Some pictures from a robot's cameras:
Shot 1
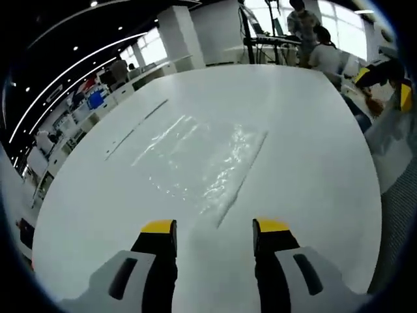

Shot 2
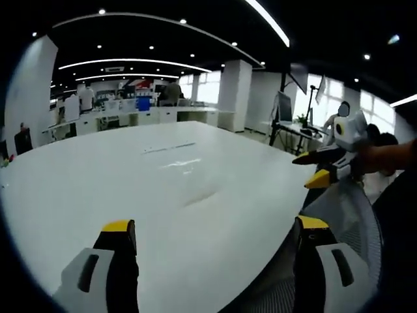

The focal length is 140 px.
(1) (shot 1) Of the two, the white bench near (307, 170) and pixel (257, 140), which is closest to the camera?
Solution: the white bench near (307, 170)
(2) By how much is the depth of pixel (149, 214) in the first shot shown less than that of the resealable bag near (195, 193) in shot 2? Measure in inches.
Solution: 7.5 inches
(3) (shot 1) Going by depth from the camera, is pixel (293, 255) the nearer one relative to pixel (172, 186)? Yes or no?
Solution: yes
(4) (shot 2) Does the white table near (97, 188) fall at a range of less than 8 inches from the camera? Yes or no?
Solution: no
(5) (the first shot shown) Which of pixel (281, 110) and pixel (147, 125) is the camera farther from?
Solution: pixel (147, 125)
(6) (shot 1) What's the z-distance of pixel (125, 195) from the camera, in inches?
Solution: ~7.8 inches
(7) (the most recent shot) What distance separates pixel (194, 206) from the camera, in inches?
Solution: ~12.2 inches
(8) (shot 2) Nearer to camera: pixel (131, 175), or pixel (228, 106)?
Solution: pixel (131, 175)
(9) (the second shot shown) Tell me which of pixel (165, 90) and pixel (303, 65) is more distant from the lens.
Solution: pixel (165, 90)
